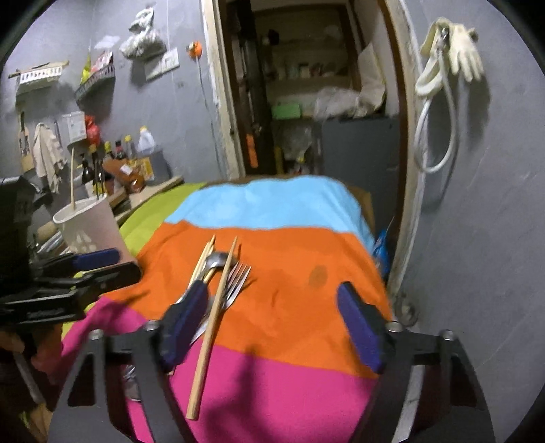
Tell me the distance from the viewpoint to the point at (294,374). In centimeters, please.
around 12.7 cm
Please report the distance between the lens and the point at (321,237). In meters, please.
around 0.266 m
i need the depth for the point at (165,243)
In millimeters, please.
around 319 mm
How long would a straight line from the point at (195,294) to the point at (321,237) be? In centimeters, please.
around 20.0 cm
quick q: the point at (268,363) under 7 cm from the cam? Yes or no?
no
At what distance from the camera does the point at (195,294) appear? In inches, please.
around 3.8 in
